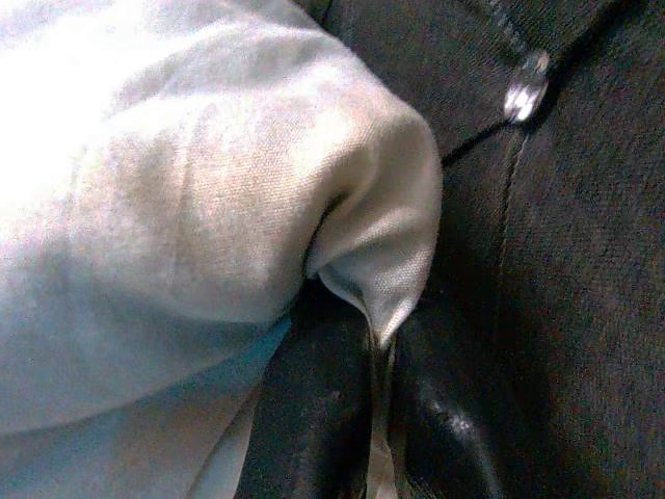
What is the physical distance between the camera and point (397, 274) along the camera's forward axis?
0.067 meters

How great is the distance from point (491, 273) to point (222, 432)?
7.0 cm

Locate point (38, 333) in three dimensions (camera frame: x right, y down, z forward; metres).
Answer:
(-0.048, 0.014, 0.069)

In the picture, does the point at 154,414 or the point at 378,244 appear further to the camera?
the point at 154,414

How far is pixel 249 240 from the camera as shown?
0.197 ft

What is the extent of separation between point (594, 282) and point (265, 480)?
67 mm

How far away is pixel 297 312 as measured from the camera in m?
0.070

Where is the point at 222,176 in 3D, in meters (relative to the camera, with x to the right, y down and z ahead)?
(-0.016, -0.010, 0.060)

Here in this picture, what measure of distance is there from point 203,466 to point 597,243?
93 mm

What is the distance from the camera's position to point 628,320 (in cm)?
7.5

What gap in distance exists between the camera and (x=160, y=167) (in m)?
0.061

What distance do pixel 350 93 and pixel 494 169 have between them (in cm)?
4.9

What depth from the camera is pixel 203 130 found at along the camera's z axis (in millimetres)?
62

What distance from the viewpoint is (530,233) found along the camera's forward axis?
9.1cm

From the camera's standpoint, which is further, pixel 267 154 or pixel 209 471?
pixel 209 471

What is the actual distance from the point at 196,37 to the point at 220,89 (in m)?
0.019

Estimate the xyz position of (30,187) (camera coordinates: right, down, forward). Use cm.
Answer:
(-4.7, -0.9, 6.5)

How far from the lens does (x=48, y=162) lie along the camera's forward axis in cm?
6.6

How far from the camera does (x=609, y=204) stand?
0.253 ft

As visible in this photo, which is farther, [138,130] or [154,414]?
[154,414]
